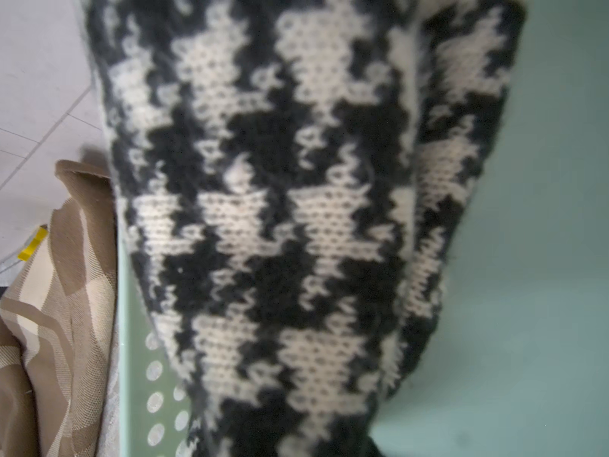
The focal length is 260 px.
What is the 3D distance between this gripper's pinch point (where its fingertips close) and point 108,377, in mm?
294

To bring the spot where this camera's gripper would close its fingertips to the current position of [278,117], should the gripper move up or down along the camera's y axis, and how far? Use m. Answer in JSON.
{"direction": "up", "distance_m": 0.074}

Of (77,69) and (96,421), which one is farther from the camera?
(96,421)

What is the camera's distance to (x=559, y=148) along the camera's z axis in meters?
0.115

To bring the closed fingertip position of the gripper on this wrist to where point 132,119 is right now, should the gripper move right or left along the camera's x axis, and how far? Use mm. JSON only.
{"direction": "left", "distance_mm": 31}

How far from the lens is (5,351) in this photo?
1.136 feet

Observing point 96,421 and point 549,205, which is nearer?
point 549,205

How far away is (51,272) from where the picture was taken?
30.3 cm

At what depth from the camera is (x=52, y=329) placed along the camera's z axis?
12.59 inches

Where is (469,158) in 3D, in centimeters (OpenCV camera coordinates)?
(4.7, -1.9, 7.8)

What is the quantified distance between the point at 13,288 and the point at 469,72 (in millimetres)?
510

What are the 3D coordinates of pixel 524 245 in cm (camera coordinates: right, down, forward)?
(9.4, 0.7, 11.9)

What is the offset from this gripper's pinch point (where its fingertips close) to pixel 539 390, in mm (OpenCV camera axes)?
(105, 10, 20)

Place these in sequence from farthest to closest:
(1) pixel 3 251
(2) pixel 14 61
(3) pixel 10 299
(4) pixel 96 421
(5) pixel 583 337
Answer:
1. (1) pixel 3 251
2. (3) pixel 10 299
3. (4) pixel 96 421
4. (2) pixel 14 61
5. (5) pixel 583 337

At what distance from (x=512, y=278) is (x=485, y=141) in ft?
0.237

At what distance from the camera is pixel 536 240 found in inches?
4.61

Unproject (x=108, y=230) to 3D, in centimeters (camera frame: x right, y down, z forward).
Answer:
(-22.2, 0.2, 27.0)

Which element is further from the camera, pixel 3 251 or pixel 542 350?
pixel 3 251

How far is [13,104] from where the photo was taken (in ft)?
0.657

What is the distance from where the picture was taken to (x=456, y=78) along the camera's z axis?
7.7cm

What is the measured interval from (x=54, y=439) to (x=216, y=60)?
490 millimetres

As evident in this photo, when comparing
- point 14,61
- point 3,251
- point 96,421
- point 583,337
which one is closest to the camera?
point 583,337

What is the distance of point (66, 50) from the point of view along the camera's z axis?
0.562ft

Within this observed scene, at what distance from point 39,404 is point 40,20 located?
1.435ft

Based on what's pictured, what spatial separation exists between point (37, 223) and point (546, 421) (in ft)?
2.035

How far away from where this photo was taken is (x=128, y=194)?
0.196ft
